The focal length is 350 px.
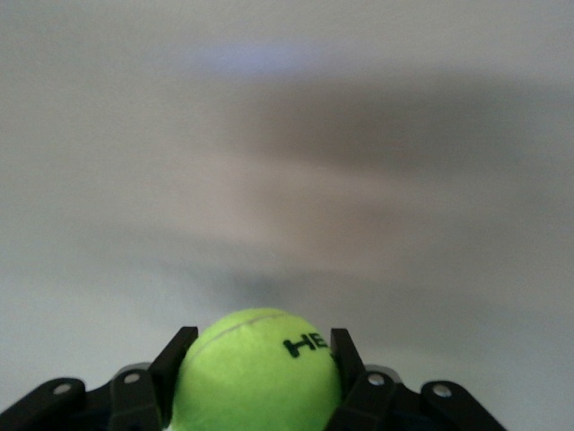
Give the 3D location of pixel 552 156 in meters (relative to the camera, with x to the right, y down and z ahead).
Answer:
(0.129, -0.029, 0.168)

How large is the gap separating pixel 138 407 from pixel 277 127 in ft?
0.45

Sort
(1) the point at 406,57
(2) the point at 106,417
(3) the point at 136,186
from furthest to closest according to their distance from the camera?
(3) the point at 136,186 > (1) the point at 406,57 > (2) the point at 106,417

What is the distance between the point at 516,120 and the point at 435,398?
0.446 feet

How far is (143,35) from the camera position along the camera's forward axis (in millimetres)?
178

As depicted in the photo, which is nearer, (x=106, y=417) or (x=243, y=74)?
(x=106, y=417)

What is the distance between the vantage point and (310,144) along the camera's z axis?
0.602 feet

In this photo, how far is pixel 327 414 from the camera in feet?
0.41

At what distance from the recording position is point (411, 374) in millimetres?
224

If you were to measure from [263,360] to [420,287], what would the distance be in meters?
0.12

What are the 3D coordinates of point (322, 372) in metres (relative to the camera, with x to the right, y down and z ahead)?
(0.012, 0.058, 0.129)

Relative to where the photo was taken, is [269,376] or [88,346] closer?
[269,376]

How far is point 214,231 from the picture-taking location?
0.680 feet

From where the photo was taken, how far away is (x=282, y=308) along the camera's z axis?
0.720ft

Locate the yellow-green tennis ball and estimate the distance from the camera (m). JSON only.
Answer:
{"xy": [261, 372], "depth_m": 0.121}

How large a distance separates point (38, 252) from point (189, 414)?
0.18m

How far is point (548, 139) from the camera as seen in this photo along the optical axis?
6.54 inches

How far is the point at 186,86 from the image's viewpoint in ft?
0.60
